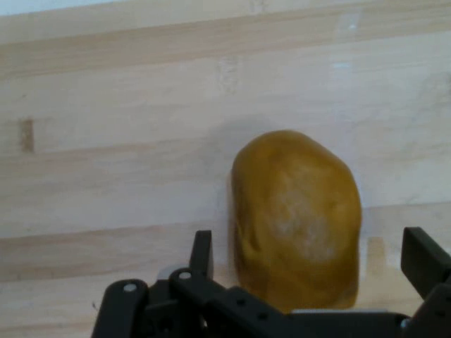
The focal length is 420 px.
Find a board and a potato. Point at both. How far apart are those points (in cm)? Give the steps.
Board: at (106, 141), depth ≈ 25.1 cm
Potato: at (296, 219), depth ≈ 18.1 cm
Offset across the image ≈ 10.7 cm
Depth offset = 25.1 - 18.1 = 7.0 cm
Distance = sqrt(offset across the image^2 + depth offset^2) = sqrt(10.7^2 + 7.0^2) = 12.8 cm
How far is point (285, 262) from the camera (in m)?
0.178
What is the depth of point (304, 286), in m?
0.177
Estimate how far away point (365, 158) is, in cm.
23.7
